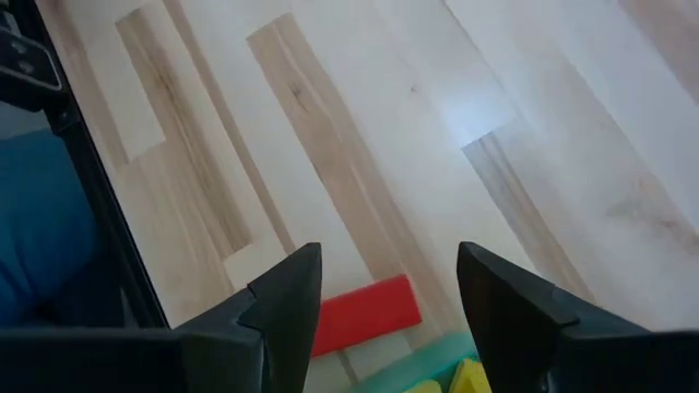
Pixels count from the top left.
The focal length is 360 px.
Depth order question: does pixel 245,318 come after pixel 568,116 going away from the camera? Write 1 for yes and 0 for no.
0
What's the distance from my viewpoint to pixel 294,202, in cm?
23.9
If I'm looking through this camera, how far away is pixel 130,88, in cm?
26.8
